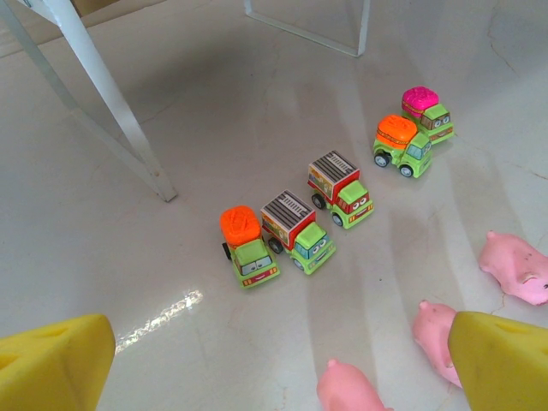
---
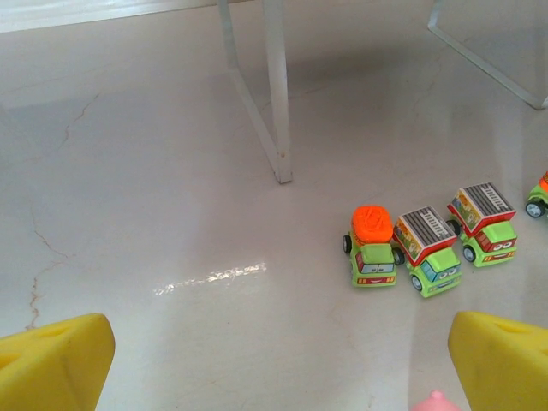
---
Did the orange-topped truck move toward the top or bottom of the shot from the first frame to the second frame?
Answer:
Bottom
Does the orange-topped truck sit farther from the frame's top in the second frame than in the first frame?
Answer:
Yes
